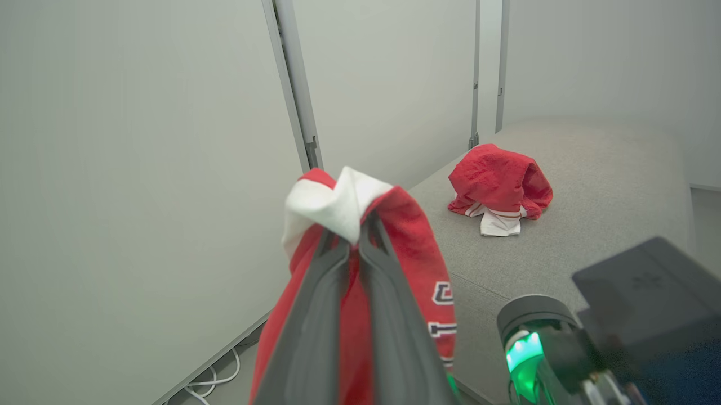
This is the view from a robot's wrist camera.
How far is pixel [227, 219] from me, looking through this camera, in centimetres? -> Approximately 64.2 centimetres.
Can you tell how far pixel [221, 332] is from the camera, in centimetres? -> About 68.4 centimetres from the camera.
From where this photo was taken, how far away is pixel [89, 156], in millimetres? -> Close to 440 millimetres.
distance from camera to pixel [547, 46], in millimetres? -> Depth: 1128 millimetres.
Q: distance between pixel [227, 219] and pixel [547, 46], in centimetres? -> approx 137.3 centimetres
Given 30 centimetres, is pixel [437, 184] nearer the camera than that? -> No
